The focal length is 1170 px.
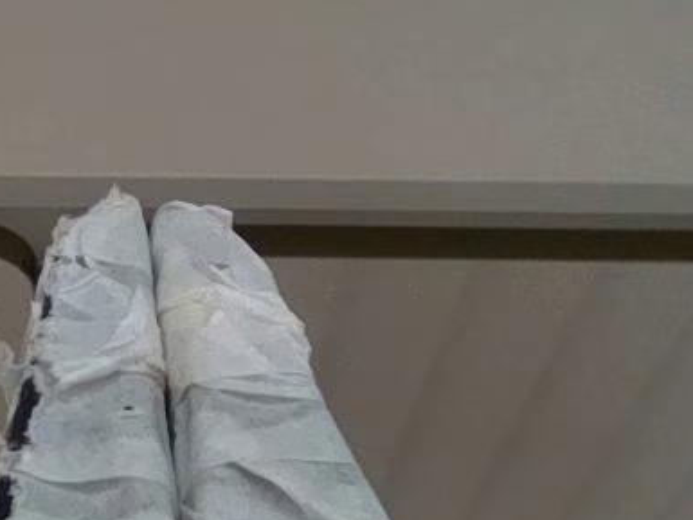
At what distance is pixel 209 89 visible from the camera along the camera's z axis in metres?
0.423

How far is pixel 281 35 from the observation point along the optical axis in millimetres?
450

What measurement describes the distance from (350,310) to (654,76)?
0.137 meters

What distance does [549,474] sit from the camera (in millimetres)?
550

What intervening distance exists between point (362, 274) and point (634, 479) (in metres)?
0.200

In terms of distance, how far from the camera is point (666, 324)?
18.91 inches

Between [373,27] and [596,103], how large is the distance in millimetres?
83

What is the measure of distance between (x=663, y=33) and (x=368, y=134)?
0.133m

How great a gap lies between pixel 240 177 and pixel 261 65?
2.44 inches

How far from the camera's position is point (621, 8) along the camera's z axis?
49.3cm

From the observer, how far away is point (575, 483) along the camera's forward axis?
560 mm

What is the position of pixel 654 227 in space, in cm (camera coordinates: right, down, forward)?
(10.3, -1.1, 45.1)

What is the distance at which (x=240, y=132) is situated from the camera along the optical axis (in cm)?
41.1

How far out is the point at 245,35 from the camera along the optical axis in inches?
17.59

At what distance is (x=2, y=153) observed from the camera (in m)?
0.383

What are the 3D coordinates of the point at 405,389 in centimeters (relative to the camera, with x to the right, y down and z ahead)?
(2.1, 5.2, 49.0)

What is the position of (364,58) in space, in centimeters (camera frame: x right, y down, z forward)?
(0.4, -7.3, 44.8)
